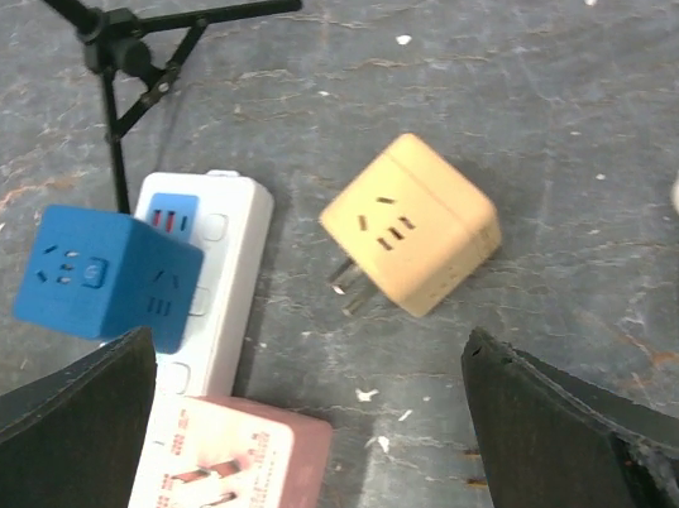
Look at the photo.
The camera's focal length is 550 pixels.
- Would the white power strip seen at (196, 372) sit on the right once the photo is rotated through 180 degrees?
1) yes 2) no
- 1
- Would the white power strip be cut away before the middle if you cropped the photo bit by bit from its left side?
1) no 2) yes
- 2
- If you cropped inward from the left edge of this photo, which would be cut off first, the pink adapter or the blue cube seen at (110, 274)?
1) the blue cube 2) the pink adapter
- 1
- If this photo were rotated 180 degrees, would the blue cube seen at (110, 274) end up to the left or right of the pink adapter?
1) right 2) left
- 1
